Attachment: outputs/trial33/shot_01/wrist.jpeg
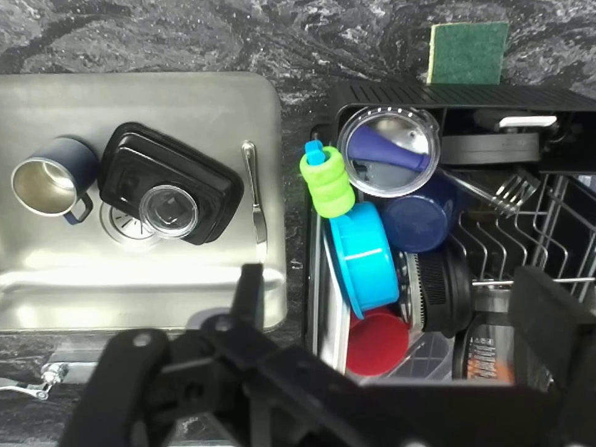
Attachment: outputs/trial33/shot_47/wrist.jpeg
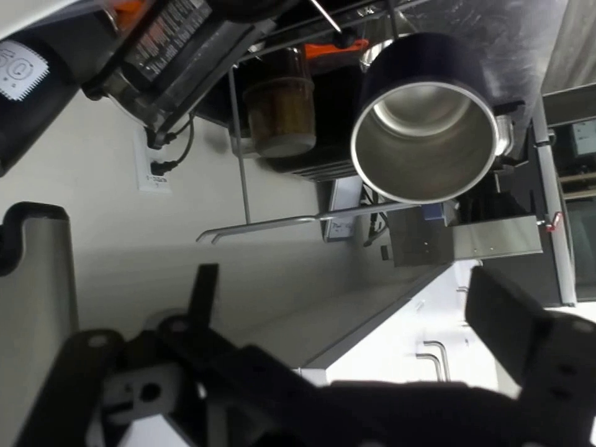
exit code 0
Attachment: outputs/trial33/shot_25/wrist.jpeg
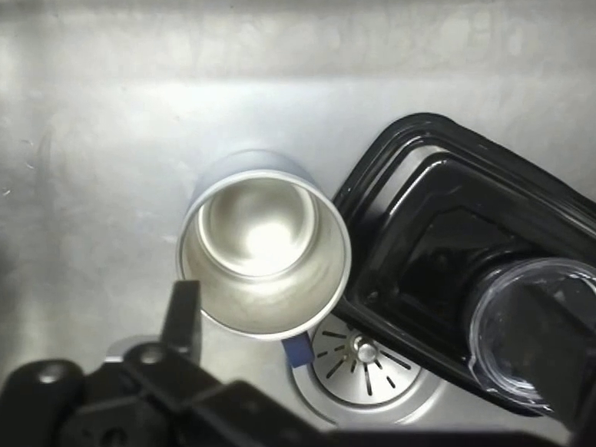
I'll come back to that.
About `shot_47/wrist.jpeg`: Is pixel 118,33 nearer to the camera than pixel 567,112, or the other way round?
pixel 118,33
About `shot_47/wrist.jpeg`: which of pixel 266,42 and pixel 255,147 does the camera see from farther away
pixel 255,147
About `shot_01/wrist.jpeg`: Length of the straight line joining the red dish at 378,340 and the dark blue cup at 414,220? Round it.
15 cm
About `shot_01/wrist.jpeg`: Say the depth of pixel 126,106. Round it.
69 cm
